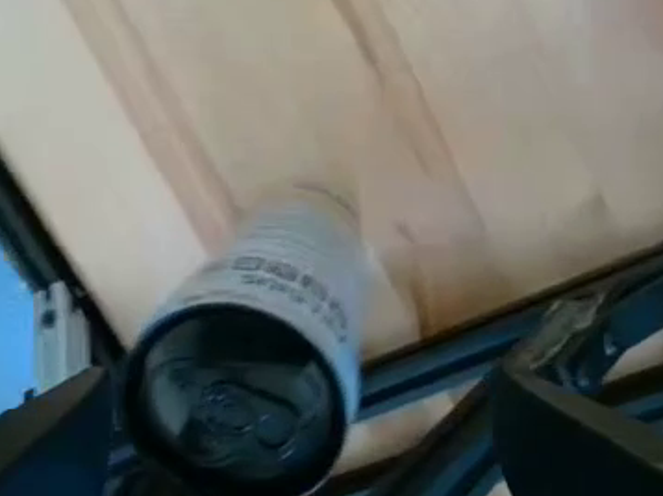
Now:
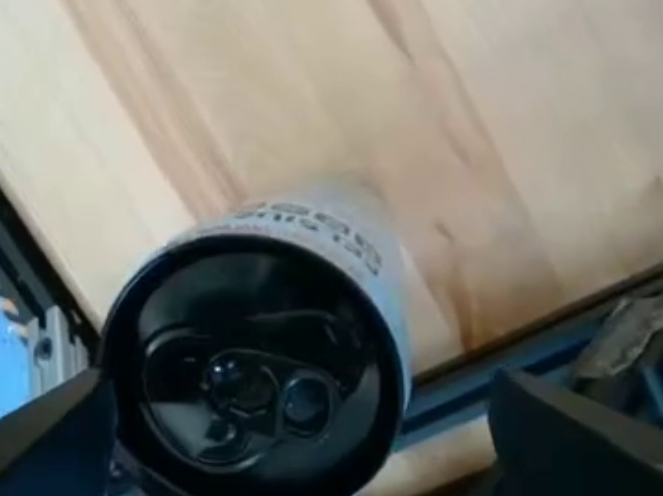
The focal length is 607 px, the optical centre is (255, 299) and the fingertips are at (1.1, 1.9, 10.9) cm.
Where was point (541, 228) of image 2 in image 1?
[493, 233]
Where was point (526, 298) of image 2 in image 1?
[477, 294]
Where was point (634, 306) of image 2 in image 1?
[564, 308]
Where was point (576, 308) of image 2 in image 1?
[517, 306]
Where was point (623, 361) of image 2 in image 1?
[541, 358]
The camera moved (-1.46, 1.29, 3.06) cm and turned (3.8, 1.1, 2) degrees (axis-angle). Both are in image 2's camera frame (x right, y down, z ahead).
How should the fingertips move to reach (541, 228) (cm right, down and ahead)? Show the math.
In image 1: (493, 233)
Lens distortion: small
Without the rotation = (493, 233) rotated by (-3.8, -1.1, -2) degrees = (477, 266)
Disparity in x = 477 − 541 = -64 px
Pixels from centre = 477 − 255 = 222 px
Depth = (focal length × move right − pixels from centre × move ahead) / disparity = (607 × (-1.46) − 222 × 3.06) / (-64) = (-886.22 − 679.32) / (-64) = -1565.54 / (-64) = 24.5 cm
Right of the camera = (x − centre x) × depth / focal length = (541 − 255) × 24.5 / 607 = 11.5 cm
Down from the camera = (y − centre y) × depth / focal length = (228 − 299) × 24.5 / 607 = -2.9 cm
Offset = (right, down, depth) − fingertips = (11.5, -2.9, 24.5) − (1.1, 1.9, 10.9) = (10.4, -4.8, 13.6) cm
Is that point where the fingertips would close? no
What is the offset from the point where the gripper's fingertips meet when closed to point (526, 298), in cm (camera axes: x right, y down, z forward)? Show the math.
In image 1: (477, 294)
Lens distortion: small
Without the rotation = (477, 294) rotated by (-3.8, -1.1, -2) degrees = (465, 327)
Disparity in x = 465 − 526 = -61 px
Pixels from centre = 465 − 255 = 210 px
Depth = (focal length × move right − pixels from centre × move ahead) / disparity = (607 × (-1.46) − 210 × 3.06) / (-61) = (-886.22 − 642.6) / (-61) = -1528.82 / (-61) = 25.1 cm
Right of the camera = (x − centre x) × depth / focal length = (526 − 255) × 25.1 / 607 = 11.2 cm
Down from the camera = (y − centre y) × depth / focal length = (298 − 299) × 25.1 / 607 = 0.0 cm
Offset = (right, down, depth) − fingertips = (11.2, 0.0, 25.1) − (1.1, 1.9, 10.9) = (10.1, -1.9, 14.2) cm
Is that point where the fingertips would close? no
